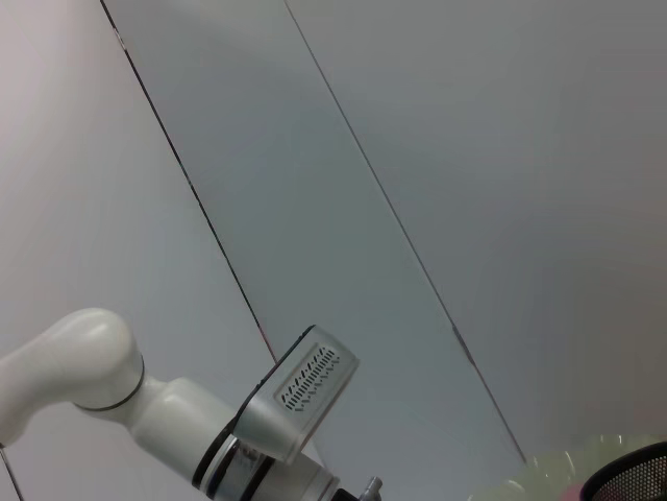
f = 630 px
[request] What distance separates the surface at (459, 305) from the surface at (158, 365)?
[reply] 48.0 centimeters.
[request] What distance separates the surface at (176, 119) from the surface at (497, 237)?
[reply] 62.0 centimeters.
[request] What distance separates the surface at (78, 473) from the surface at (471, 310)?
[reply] 56.1 centimeters.
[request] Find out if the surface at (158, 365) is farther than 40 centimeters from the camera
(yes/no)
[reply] Yes.
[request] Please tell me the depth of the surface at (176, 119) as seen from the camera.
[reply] 103.8 centimeters.
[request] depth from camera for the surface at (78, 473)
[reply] 84.3 centimeters.
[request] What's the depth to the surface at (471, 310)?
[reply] 69.1 centimeters.
